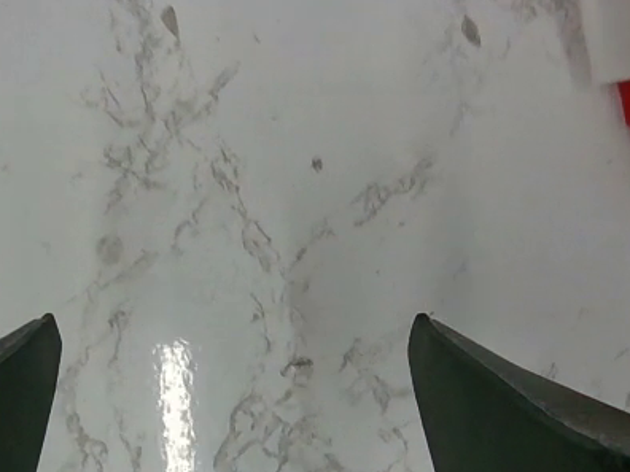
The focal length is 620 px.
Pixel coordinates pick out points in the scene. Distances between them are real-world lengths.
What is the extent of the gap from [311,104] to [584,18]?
0.103 m

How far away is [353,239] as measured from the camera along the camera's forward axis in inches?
9.92

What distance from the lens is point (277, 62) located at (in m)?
0.266

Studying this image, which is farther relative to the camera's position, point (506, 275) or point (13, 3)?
point (13, 3)

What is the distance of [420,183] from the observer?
0.252 metres

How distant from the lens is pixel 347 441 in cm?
24.2

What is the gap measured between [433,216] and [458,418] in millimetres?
135

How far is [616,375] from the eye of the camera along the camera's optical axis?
0.235 metres

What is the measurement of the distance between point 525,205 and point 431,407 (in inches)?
5.11

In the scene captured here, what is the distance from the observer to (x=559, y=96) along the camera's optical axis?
0.250m

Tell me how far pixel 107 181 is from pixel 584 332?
20.1 centimetres

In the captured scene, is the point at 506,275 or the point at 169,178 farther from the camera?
the point at 169,178

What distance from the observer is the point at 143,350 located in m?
0.256

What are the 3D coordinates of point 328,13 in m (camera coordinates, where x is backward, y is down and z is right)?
(-0.266, -0.094, 0.005)

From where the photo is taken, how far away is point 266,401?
0.811 feet

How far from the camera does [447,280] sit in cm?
24.6

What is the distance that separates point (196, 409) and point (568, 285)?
0.496ft

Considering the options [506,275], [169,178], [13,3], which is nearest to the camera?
[506,275]

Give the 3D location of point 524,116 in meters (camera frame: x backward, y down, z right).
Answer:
(-0.251, -0.046, 0.080)

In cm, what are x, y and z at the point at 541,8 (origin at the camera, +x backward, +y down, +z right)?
(-25.6, -8.9, 8.8)

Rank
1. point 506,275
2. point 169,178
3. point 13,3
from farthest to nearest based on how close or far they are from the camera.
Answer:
point 13,3 > point 169,178 > point 506,275

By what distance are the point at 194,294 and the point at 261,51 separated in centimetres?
10.8
